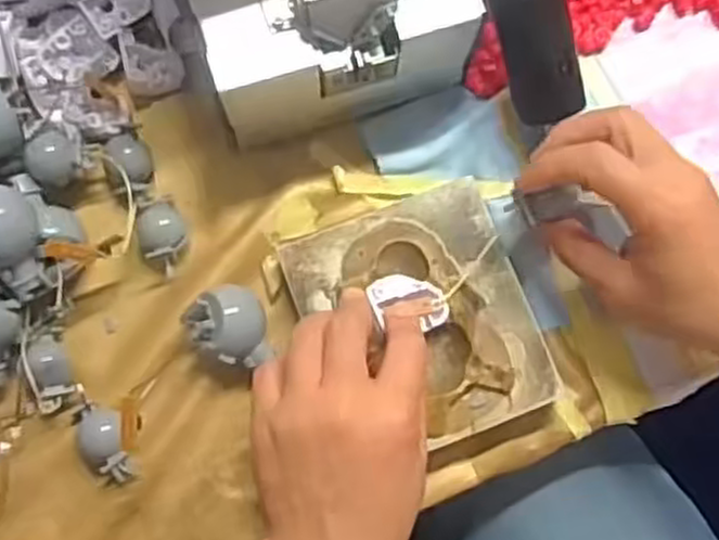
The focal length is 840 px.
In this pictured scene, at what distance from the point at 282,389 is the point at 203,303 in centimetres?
7.0

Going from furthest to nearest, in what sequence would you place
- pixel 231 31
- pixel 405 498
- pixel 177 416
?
pixel 177 416 > pixel 231 31 > pixel 405 498

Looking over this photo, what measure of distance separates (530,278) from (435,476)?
0.362ft

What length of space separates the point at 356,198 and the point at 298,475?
0.158 metres

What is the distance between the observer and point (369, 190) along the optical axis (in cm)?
43.3

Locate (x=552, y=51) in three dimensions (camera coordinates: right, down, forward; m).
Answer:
(0.092, -0.104, 0.399)

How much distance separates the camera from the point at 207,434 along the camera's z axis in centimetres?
41.3

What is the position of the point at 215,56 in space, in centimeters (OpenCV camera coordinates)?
(-6.3, -9.3, 36.5)

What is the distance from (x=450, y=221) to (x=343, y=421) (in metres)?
0.127

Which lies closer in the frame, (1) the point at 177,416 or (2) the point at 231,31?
(2) the point at 231,31

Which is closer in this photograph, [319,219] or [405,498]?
[405,498]

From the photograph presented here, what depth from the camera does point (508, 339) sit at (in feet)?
1.306

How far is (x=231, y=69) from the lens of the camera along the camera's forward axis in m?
0.364

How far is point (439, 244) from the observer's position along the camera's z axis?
40.6 centimetres

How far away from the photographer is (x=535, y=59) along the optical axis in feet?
1.312

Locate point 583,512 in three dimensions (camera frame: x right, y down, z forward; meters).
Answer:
(0.123, 0.133, 0.458)

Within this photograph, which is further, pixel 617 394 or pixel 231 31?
pixel 617 394

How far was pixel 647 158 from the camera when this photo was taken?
35.6 centimetres

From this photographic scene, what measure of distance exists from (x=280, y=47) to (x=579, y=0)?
18.1 centimetres

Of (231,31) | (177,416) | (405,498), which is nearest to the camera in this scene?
(405,498)

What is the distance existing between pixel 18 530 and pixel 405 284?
0.222m

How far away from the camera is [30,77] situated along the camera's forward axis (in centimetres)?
42.6

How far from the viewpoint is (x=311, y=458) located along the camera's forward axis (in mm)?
325
